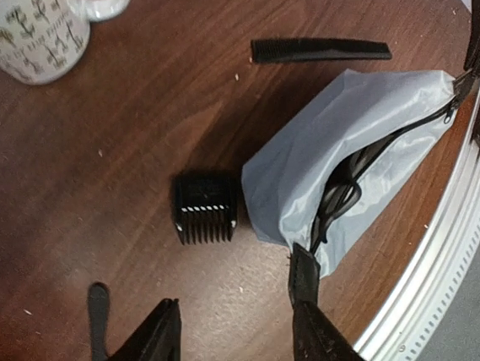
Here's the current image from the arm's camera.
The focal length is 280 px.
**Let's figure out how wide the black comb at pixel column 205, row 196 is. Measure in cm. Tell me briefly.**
Something like 4.7 centimeters.

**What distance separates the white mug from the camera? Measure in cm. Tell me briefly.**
Maybe 12.7 centimeters.

